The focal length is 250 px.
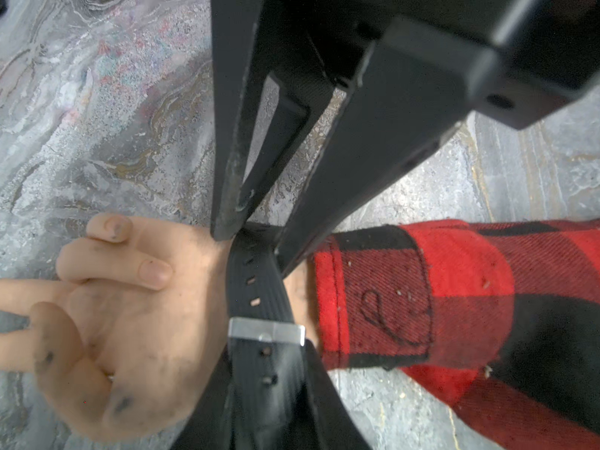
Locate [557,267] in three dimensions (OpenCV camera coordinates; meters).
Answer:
(0.097, 0.015, 0.109)

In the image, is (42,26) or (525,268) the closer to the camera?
(525,268)

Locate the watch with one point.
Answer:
(261, 288)

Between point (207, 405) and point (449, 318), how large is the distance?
90 millimetres

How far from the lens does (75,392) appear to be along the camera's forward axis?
0.089 m

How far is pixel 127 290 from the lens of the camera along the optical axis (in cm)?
10.7

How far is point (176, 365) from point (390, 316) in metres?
0.085

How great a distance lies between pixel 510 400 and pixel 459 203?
99 millimetres

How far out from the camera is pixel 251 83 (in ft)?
0.224

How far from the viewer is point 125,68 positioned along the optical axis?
0.591ft

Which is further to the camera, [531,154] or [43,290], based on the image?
[531,154]

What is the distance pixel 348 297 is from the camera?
0.331 ft

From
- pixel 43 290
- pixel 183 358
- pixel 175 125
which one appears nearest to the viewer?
pixel 183 358

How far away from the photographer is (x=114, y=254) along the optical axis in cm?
10.7

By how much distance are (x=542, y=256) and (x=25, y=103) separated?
33.1 centimetres

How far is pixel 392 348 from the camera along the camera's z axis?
0.332 feet

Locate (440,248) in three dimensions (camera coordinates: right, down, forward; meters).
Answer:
(0.056, 0.008, 0.110)

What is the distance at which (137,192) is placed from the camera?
6.38 inches
